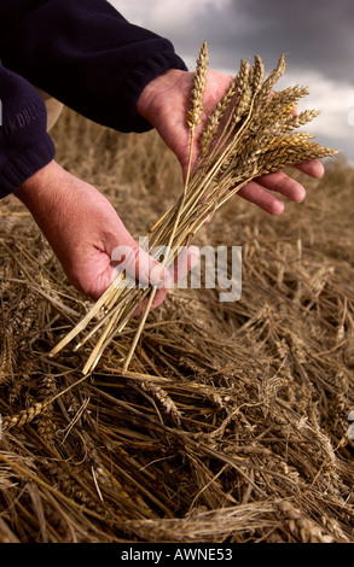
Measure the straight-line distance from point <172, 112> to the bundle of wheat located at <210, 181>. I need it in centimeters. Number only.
10
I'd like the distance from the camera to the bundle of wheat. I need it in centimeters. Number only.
65
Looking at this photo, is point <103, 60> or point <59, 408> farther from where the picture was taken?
point <103, 60>
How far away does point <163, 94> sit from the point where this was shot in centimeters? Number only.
72
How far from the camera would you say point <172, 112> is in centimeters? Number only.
71
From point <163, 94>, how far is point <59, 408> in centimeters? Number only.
35
